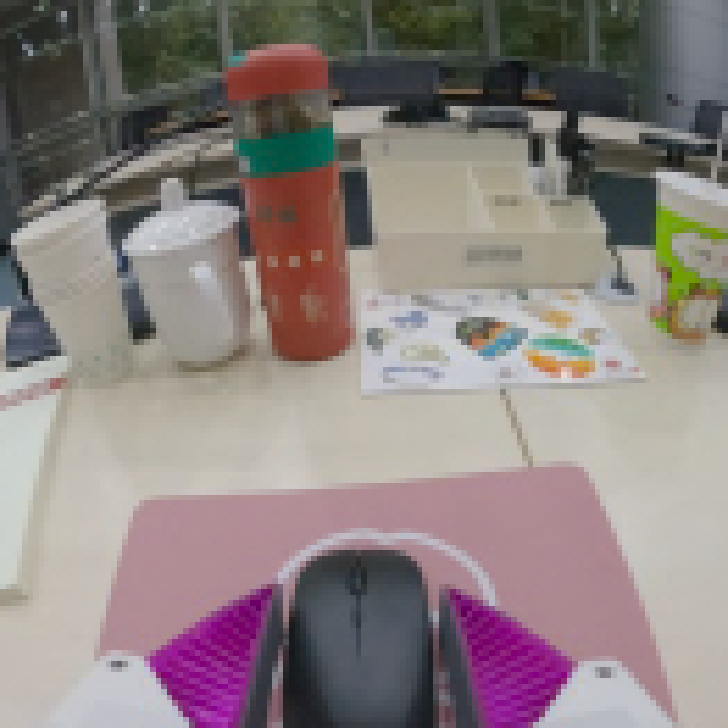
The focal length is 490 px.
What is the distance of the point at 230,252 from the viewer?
0.329 meters

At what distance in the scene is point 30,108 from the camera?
11.877 feet

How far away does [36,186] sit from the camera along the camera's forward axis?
411.8 centimetres

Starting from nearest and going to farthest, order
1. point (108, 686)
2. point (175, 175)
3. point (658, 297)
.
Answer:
point (108, 686), point (658, 297), point (175, 175)

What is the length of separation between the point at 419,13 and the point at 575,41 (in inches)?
68.71

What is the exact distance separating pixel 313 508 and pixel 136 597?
10.6 centimetres

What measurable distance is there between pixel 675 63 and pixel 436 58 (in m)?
2.416

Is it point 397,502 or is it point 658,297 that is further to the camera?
point 658,297

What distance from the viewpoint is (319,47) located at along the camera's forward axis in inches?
159.13

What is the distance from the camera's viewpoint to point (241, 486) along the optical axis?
26.5 centimetres

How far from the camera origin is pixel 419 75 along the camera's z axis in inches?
85.64

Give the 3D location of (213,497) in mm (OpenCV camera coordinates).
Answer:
(-84, 73, 256)

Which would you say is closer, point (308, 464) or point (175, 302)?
point (308, 464)

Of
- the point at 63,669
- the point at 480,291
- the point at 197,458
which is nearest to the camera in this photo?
the point at 63,669

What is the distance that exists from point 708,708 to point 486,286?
381 millimetres

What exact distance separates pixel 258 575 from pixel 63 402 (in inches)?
9.61

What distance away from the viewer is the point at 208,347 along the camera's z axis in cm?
34.6

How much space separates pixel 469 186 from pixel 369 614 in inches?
16.40

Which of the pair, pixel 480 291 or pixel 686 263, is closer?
pixel 686 263

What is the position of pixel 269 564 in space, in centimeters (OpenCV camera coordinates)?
(-4.6, 9.6, 21.9)

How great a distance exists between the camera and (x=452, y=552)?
21.8 centimetres

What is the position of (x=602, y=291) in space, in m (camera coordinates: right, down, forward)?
(0.230, -0.074, 0.429)

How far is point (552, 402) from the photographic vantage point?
0.304 m
